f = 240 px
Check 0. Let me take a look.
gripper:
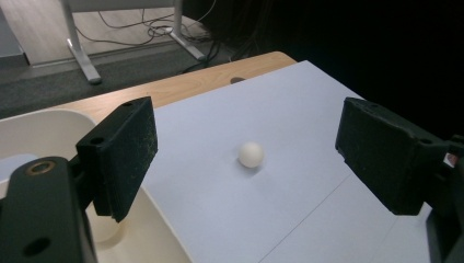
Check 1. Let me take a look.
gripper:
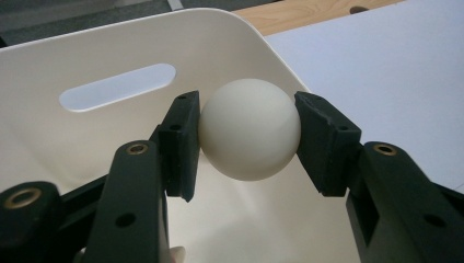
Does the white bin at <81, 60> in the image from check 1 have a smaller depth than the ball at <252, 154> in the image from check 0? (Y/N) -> Y
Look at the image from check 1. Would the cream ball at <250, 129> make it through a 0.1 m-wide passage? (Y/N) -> Y
